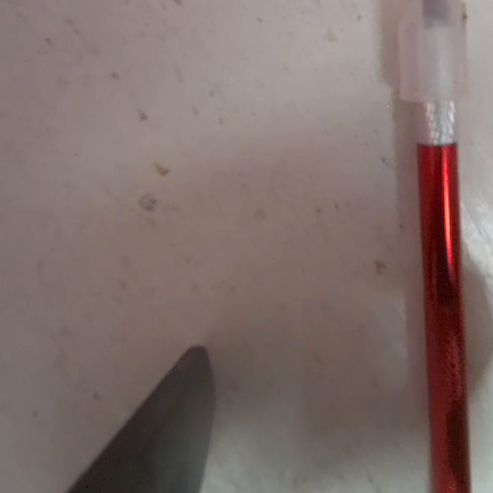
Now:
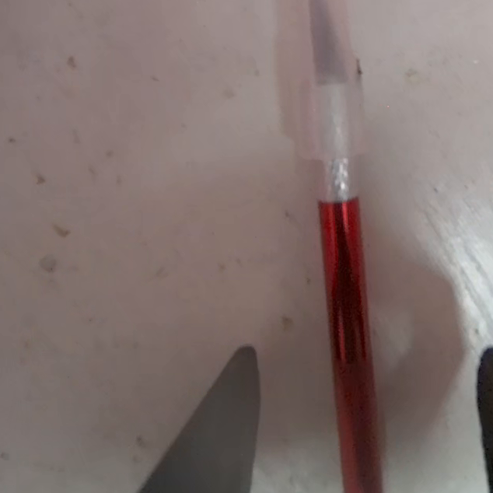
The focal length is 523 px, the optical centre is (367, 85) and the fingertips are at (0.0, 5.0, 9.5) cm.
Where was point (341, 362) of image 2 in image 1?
[434, 304]
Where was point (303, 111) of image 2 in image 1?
[409, 54]
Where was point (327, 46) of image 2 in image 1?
out of view
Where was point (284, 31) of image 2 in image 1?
out of view
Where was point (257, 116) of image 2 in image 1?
[358, 61]
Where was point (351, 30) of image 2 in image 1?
out of view
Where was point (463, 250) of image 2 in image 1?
out of view
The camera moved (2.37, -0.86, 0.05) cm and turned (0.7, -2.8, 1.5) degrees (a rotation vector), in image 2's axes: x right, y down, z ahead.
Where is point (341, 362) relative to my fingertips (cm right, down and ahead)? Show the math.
Same point in image 1: (434, 304)
Lens distortion: small
With the camera's turn undone = (434, 304) rotated by (-0.7, 2.8, -1.5) degrees = (466, 311)
Disparity in x = 466 - 341 = 125 px
Pixels from centre = 466 - 367 = 99 px
Depth = (focal length * move right - pixels from centre * move ahead) / disparity = (523 * 2.37 - 99 * 0.05) / 125 = (1239.51 - 4.95) / 125 = 1234.56 / 125 = 9.9 cm
Right of the camera: about -0.5 cm
Down from the camera: about 4.9 cm
From the fingertips = (right, down, depth) - fingertips = (-0.5, 4.9, 9.9) - (0.0, 5.0, 9.5) = (-0.5, -0.1, 0.4) cm
Would closing now pinch that exact spot? yes
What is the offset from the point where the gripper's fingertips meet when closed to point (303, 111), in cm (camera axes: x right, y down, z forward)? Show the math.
Same point in image 1: (409, 54)
Lens distortion: small
With the camera's turn undone = (409, 54) rotated by (-0.7, 2.8, -1.5) degrees = (434, 59)
Disparity in x = 434 - 303 = 131 px
Pixels from centre = 434 - 367 = 67 px
Depth = (focal length * move right - pixels from centre * move ahead) / disparity = (523 * 2.37 - 67 * 0.05) / 131 = (1239.51 - 3.35) / 131 = 1236.16 / 131 = 9.4 cm
Right of the camera = (x - centre x) * depth / focal length = (303 - 367) * 9.4 / 523 = -1.2 cm
Down from the camera = (y - centre y) * depth / focal length = (111 - 85) * 9.4 / 523 = 0.5 cm
From the fingertips = (right, down, depth) - fingertips = (-1.2, 0.5, 9.4) - (0.0, 5.0, 9.5) = (-1.2, -4.5, -0.1) cm
Would closing now pinch that exact spot? no
